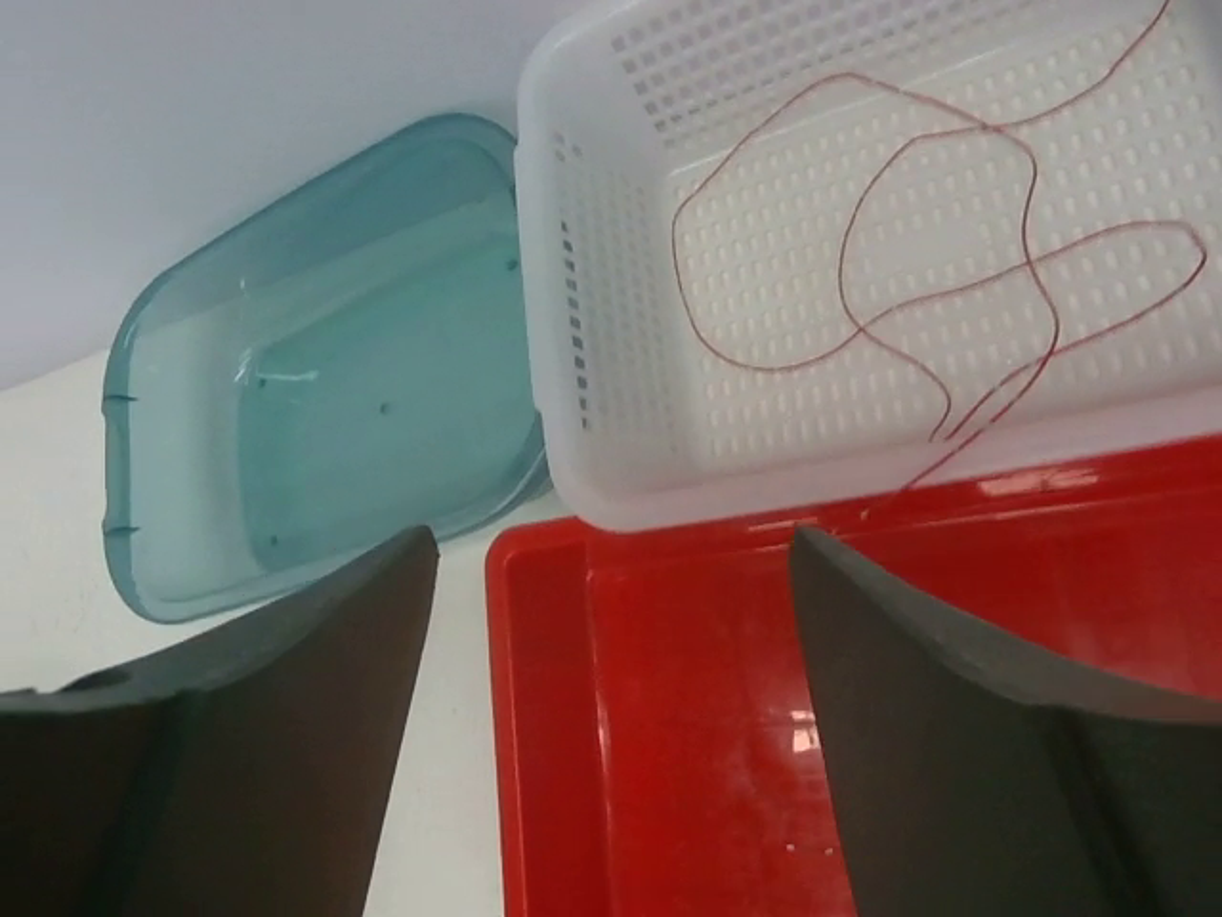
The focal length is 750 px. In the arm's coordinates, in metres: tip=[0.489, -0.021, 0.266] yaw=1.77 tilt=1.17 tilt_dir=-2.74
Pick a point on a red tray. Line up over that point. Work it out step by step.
Red tray: pixel (659, 763)
Going straight down, the gripper lands at: (826, 612)
Offset right in the picture: about -0.092 m
Offset up in the picture: about -0.076 m
Picture right, in the arm's axes = (cos(yaw), sin(yaw)) = (cos(1.77), sin(1.77)) = (-0.198, 0.980)
Picture up, in the arm's axes = (-sin(yaw), cos(yaw)) = (-0.980, -0.198)
Move = offset right * picture right + offset up * picture up = -0.092 * (-0.198, 0.980) + (-0.076) * (-0.980, -0.198) = (0.093, -0.075) m
Goal = tip + move = (0.489, -0.021) + (0.093, -0.075) = (0.582, -0.096) m
Distance to move = sqrt(0.093^2 + (-0.075)^2) = 0.119 m
Already lined up (within 0.02 m)? 0.119 >= 0.02, so no
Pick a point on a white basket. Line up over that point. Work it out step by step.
White basket: pixel (642, 90)
Going straight down, the gripper lands at: (826, 612)
Offset right in the picture: about -0.069 m
Offset up in the picture: about 0.279 m
Picture right, in the arm's axes = (cos(yaw), sin(yaw)) = (cos(1.77), sin(1.77)) = (-0.198, 0.980)
Picture up, in the arm's axes = (-sin(yaw), cos(yaw)) = (-0.980, -0.198)
Move = offset right * picture right + offset up * picture up = -0.069 * (-0.198, 0.980) + 0.279 * (-0.980, -0.198) = (-0.260, -0.123) m
Goal = tip + move = (0.489, -0.021) + (-0.260, -0.123) = (0.229, -0.144) m
Distance to move = sqrt((-0.260)^2 + (-0.123)^2) = 0.288 m
Already lined up (within 0.02 m)? 0.288 >= 0.02, so no
